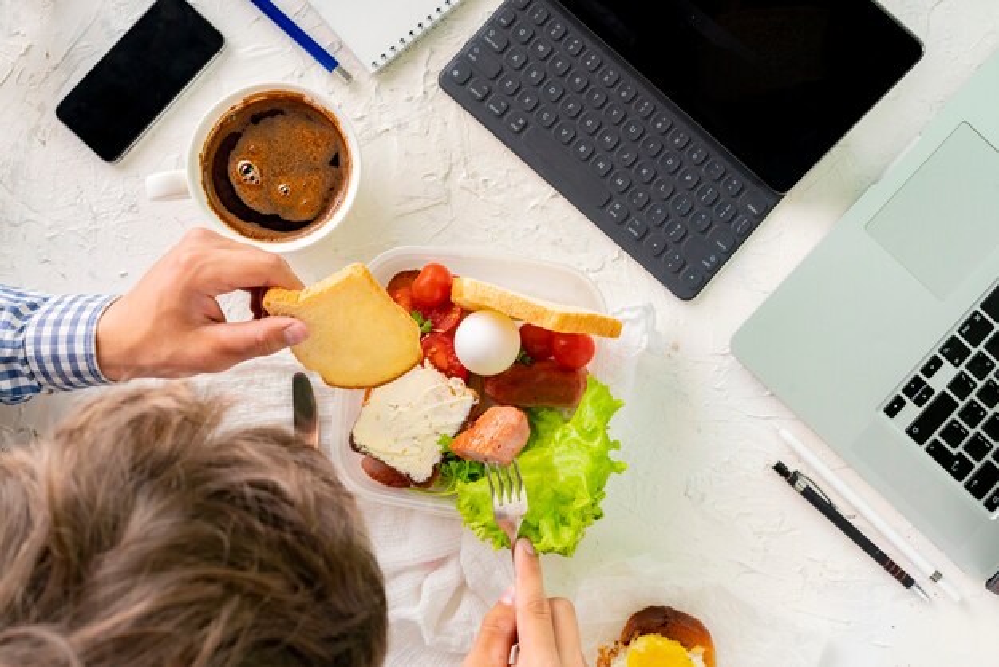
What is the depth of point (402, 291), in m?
0.797
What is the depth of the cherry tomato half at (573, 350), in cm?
77.6
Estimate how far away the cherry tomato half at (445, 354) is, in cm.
78.8
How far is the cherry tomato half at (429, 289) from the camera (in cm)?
77.8
